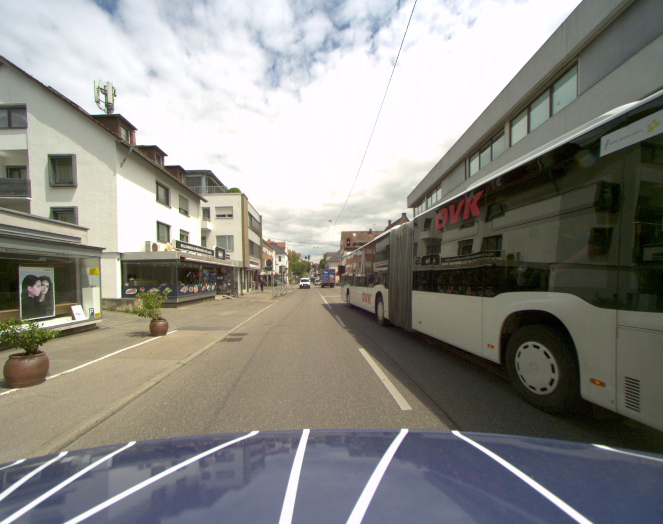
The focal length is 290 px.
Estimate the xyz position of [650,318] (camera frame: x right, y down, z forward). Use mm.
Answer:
(2332, 426, 2323)

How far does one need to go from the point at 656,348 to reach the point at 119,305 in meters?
14.1

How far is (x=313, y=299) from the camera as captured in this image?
2272cm

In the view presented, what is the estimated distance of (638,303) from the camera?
255cm

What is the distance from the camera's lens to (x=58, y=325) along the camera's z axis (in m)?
7.09

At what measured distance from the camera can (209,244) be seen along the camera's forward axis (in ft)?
101

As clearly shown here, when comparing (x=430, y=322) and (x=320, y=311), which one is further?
(x=320, y=311)

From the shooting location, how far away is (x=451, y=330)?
5017 millimetres

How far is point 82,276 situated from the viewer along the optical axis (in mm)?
8436

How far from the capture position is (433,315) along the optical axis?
5.63 m

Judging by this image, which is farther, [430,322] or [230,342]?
[230,342]

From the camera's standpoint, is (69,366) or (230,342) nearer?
(69,366)

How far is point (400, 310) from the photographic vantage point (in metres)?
7.31

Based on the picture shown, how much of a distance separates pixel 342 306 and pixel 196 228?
52.3 ft

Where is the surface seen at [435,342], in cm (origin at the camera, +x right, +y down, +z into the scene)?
(193, 153, 554)

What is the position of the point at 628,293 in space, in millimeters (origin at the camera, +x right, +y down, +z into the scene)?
(2448, 271, 2623)

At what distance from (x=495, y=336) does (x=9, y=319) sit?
32.3ft

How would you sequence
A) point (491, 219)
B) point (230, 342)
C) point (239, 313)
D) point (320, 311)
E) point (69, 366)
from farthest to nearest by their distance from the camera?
point (320, 311) → point (239, 313) → point (230, 342) → point (69, 366) → point (491, 219)

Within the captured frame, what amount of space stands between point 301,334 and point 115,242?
12.1 m

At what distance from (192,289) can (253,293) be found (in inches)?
579

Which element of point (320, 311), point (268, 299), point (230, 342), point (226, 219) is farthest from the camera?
point (226, 219)

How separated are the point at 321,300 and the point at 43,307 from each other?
16.2 meters

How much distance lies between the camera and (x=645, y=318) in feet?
7.70
